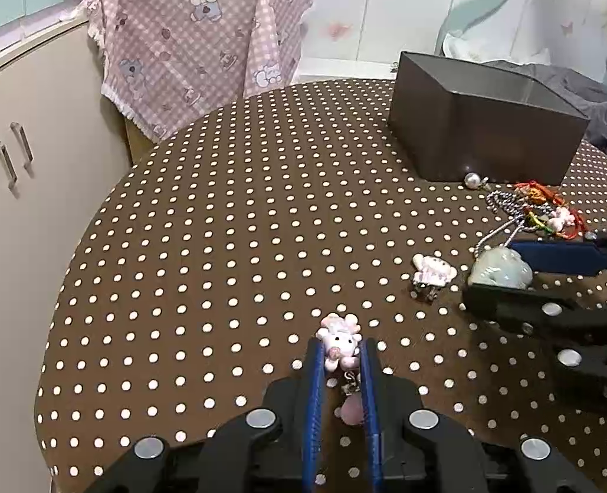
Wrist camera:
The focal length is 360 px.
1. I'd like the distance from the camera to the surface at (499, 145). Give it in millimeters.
roughly 220 mm
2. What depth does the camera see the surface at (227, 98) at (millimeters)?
roughly 922 mm
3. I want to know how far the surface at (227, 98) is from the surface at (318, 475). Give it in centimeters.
roughly 96.9 cm
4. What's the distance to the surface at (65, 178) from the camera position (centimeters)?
roughly 73.2 cm
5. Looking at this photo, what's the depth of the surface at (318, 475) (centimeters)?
roughly 10.6 cm
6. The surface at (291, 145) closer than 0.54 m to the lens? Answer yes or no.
yes
